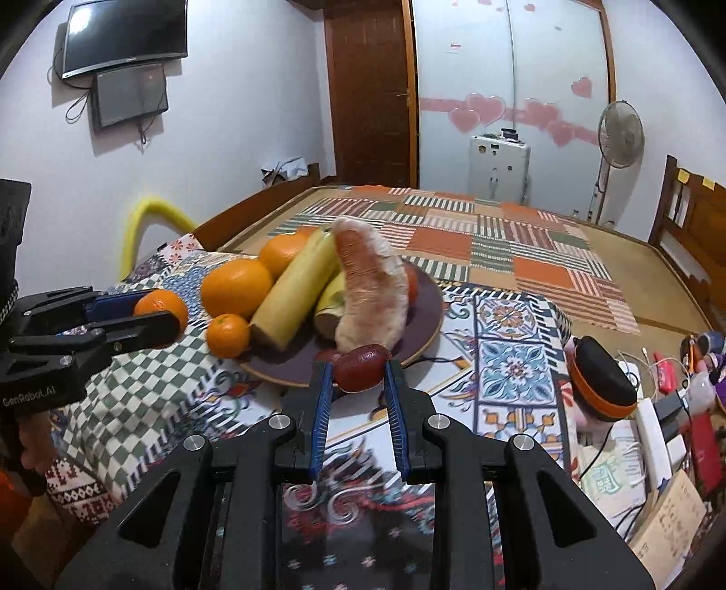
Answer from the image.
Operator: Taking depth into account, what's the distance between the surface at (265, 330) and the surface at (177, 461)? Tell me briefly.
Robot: Approximately 138 mm.
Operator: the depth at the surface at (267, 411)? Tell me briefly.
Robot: 181 mm.
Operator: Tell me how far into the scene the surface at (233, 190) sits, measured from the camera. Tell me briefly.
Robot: 1597 mm, roughly.
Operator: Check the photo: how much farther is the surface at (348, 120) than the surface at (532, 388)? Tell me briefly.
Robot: About 2171 mm.
